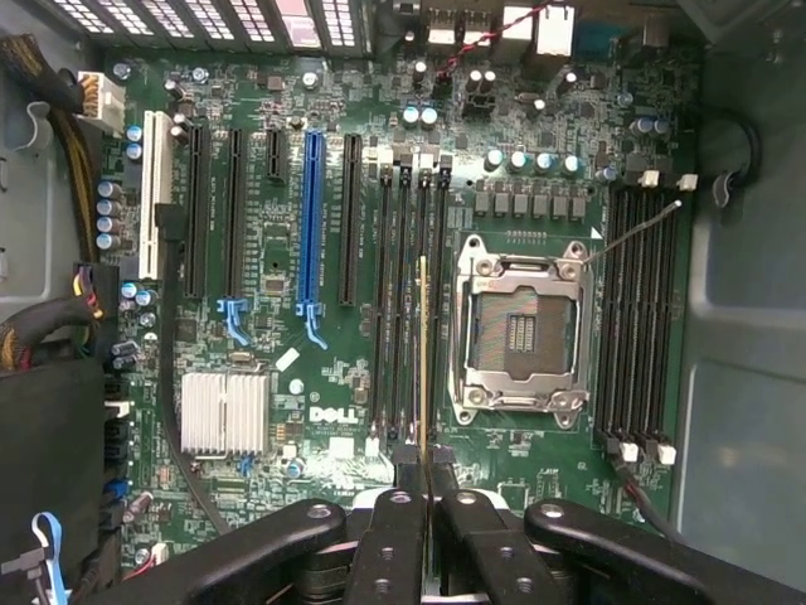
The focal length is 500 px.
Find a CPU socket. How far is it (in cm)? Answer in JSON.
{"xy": [522, 311], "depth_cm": 26.9}
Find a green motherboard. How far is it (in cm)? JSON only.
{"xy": [329, 429], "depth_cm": 27.3}
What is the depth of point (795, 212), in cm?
20.7
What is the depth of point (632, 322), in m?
0.270
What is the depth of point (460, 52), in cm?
23.7
